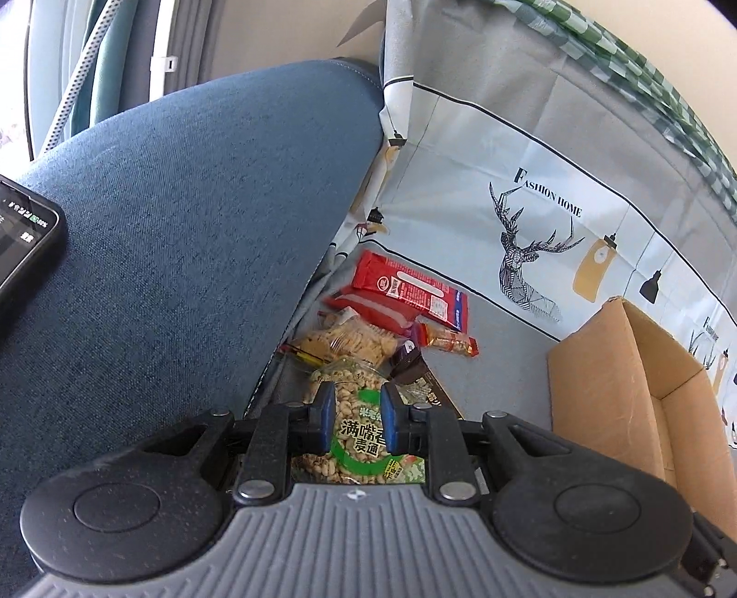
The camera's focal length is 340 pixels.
Query: How far is the point at column 190, row 173 to the point at column 193, row 459? [millimeters] Return JSON.
Result: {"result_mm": 129}
Query: What's the depth to the point at column 190, row 173? [millimeters] Return JSON.
Result: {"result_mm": 139}
Query: How far would I have to move to get from the point at column 231, row 379 to the point at column 231, row 338 in a straight line? [millimeters] Return JSON.
Result: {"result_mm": 18}
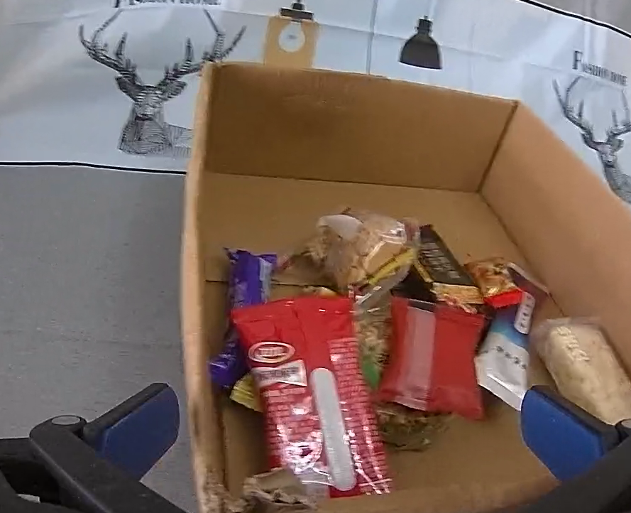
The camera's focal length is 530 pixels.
Query: How far is the point at column 382, row 462 to the point at column 69, row 169? [millimeters] Return JSON.
Result: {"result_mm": 390}
Query: What's the depth to the point at column 521, row 107? [millimeters] Return JSON.
Result: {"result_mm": 435}
Query: How far would I have to move to get from the point at column 282, row 136 to the point at column 131, row 236 in a straight line? [millimeters] Return JSON.
Result: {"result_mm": 147}
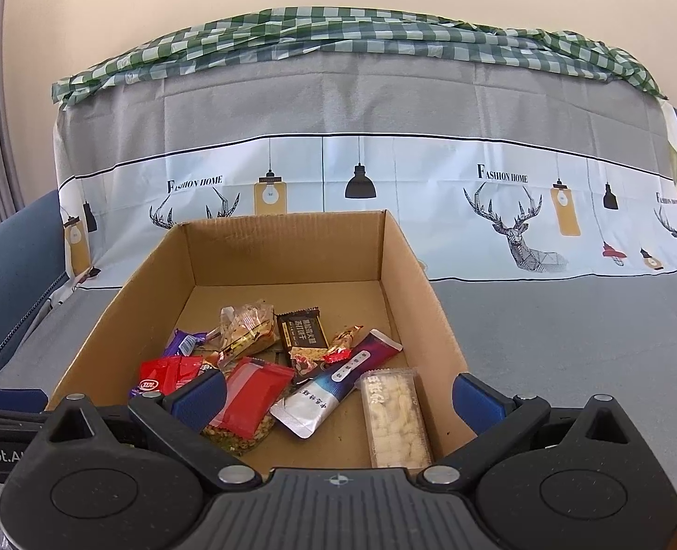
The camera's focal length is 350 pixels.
Query: How far is the point at column 172, row 249 to the point at column 393, row 380? [millimeters] Return JSON.
Result: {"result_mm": 304}
Query: What's the depth to the point at column 193, row 459? [millimeters] Return JSON.
Result: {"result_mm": 59}
Query: How far would I have to move to get from the point at column 193, row 459 to the point at column 182, row 287 in a straight line? [millimeters] Return JSON.
Result: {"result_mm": 410}
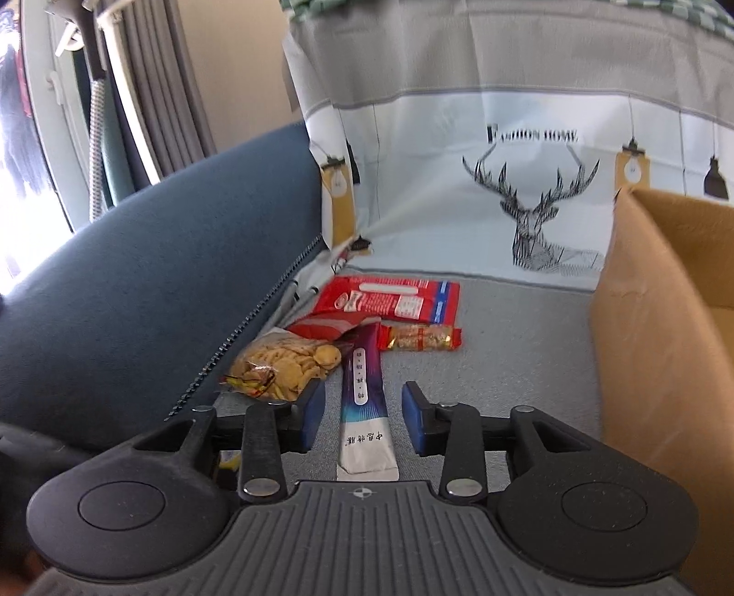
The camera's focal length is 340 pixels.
Query: How far is the point at column 408, row 252 to the point at column 301, row 286? [millimeters] Return JSON.
Result: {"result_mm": 136}
Query: What's the depth to the point at column 105, row 159? [millimeters] Return JSON.
Result: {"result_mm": 512}
Query: How far would I have to move to get from the point at column 286, row 74 to the point at column 339, row 174 in a straight line? [millimeters] Return JSON.
Result: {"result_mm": 252}
